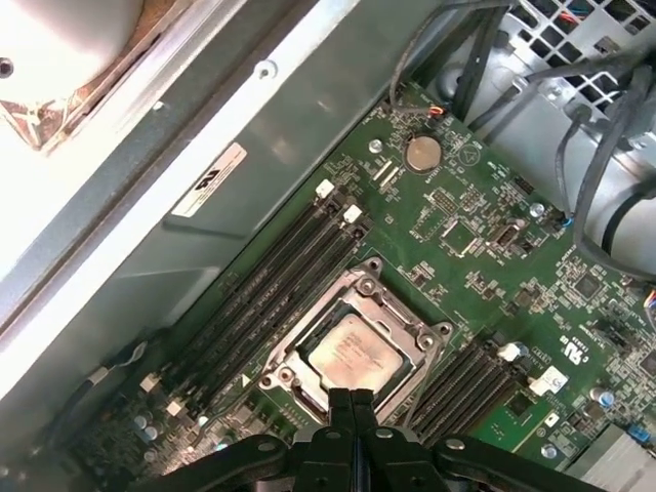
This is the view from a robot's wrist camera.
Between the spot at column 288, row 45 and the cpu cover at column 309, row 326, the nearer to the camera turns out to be the spot at column 288, row 45.
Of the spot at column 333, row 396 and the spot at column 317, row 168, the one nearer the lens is the spot at column 333, row 396.
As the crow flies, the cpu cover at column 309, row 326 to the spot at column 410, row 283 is 6 centimeters.
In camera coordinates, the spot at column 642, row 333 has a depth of 23 centimeters.
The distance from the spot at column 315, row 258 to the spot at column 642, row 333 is 19 centimeters.
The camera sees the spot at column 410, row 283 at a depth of 24 centimeters.
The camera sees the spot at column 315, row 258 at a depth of 24 centimeters.
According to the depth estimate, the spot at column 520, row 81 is 25 centimeters from the camera.
